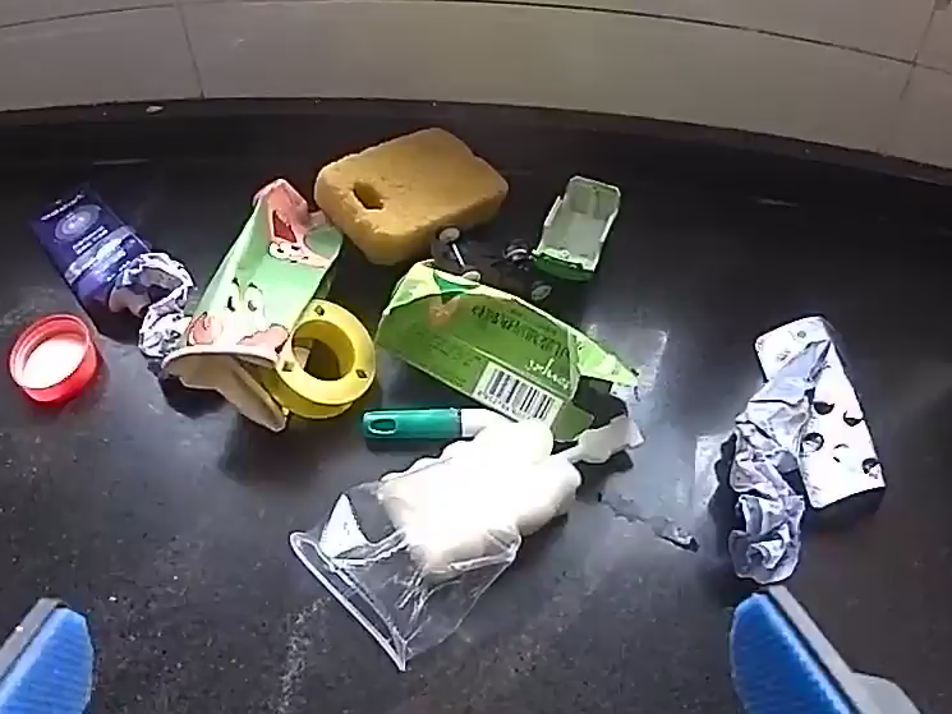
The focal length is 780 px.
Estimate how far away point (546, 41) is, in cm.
42.3
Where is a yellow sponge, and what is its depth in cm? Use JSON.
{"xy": [398, 192], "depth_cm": 41.3}
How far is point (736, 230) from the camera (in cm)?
45.6
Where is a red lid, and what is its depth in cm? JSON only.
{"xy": [58, 359], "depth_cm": 42.3}
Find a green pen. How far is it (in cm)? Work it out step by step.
Position in the image: (383, 422)
Edges: (362, 426), (487, 424)
Apparent size = √((487 - 362)² + (426 - 424)²) = 125 px
Physical size ≈ 6.1 cm
Distance = focal length · physical size / apparent size = 780 · 6.1 / 125 = 38.1 cm
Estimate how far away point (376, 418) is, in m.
0.380
